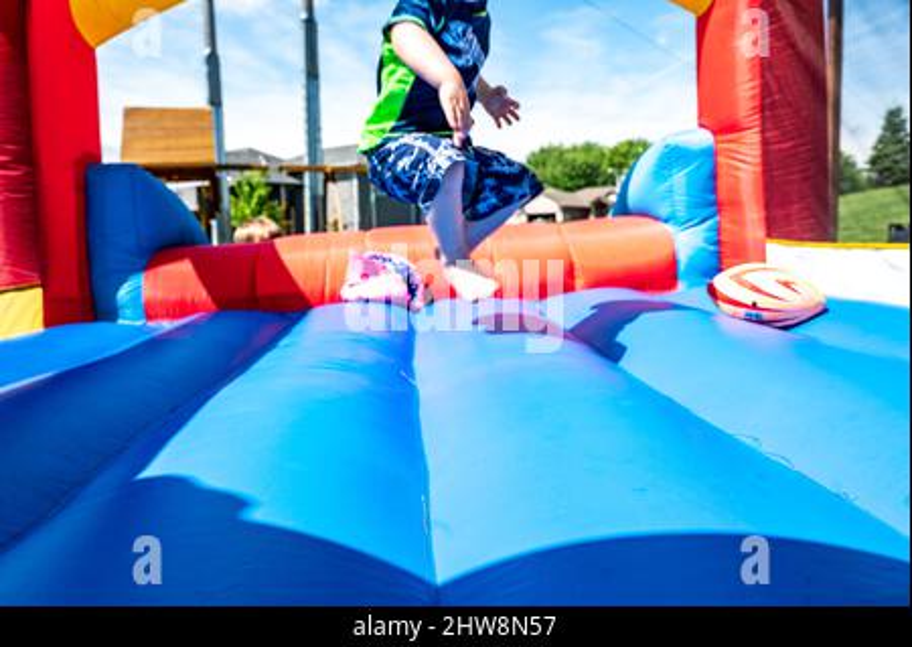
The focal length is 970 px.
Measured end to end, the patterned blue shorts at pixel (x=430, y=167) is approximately 0.40 m.
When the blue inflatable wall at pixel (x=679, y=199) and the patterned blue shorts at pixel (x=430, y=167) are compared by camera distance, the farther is the blue inflatable wall.
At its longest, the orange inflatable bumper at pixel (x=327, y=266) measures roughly 1.63 m.
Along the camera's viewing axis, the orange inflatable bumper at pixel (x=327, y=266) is 3.02 m out.
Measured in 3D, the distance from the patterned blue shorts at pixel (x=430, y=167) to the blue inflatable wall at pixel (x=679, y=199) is 1.12 m.
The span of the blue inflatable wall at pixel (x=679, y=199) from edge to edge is 0.30 m.
